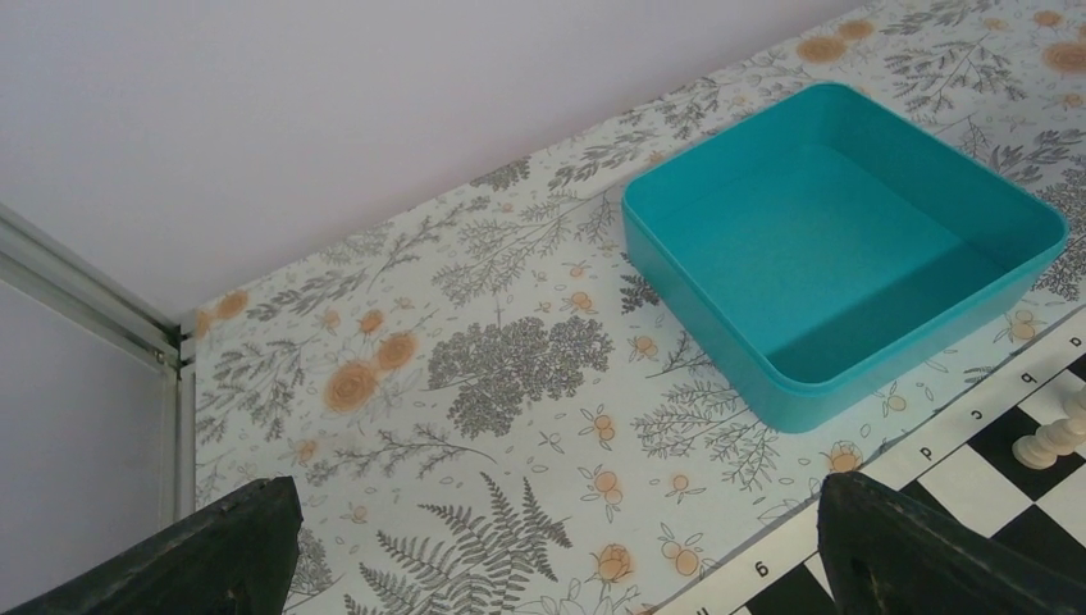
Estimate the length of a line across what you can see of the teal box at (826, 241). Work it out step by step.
Actual span ≈ 19.5 cm
Opposite edges: (686, 326), (966, 157)
Span in the image = √((966 - 686)² + (326 - 157)²) = 327 px
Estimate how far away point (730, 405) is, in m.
0.334
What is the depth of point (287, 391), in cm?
41.2
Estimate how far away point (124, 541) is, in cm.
36.6
